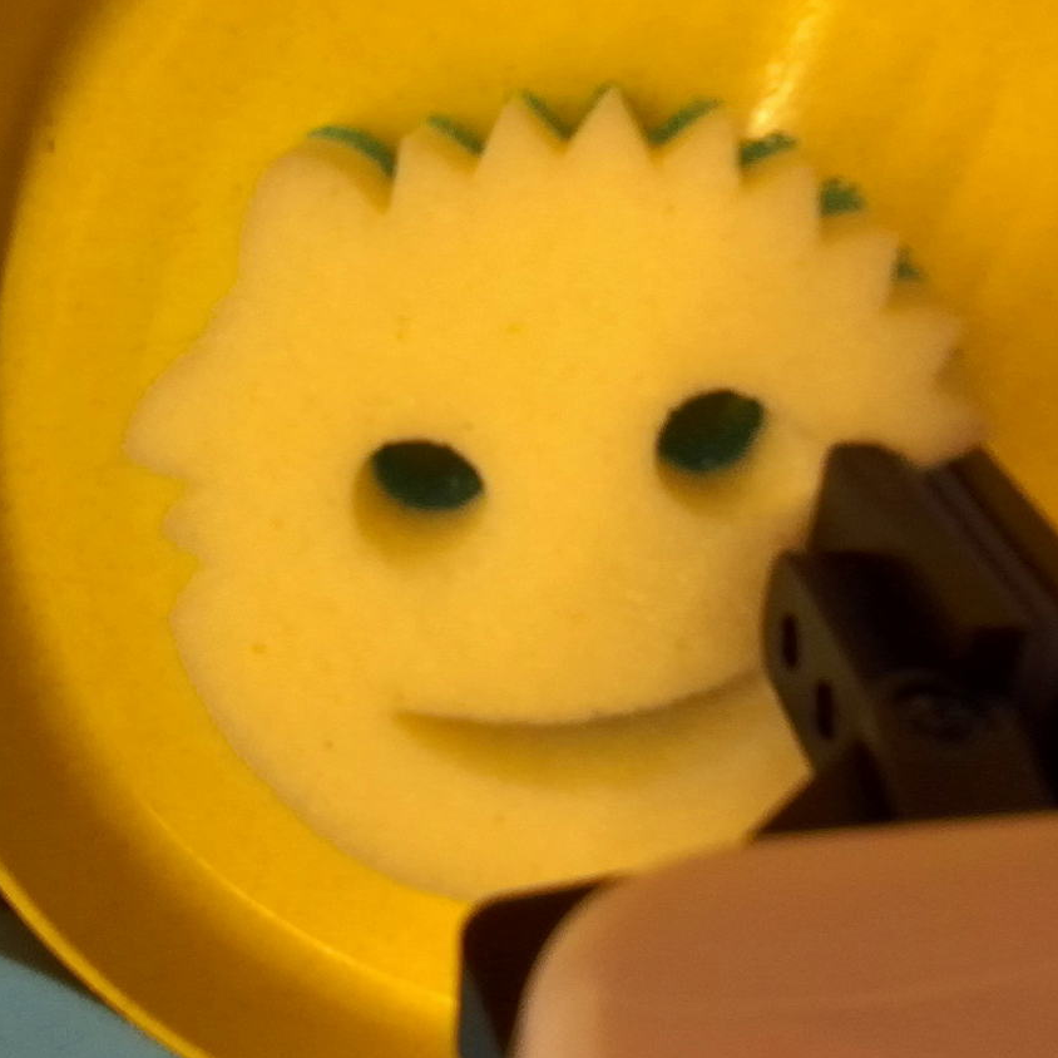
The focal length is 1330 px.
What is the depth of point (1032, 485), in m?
0.202
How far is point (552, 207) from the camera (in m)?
0.144
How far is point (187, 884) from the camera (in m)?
0.224
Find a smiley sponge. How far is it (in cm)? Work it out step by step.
Location: (507, 403)
Edge pixels: (337, 842), (720, 110)
Span in pixels = √((720 − 337)² + (842 − 110)²) = 826 px
Real span ≈ 9.9 cm
Distance = focal length × real span ÷ span in pixels = 1330 × 9.9 ÷ 826 = 15.9 cm
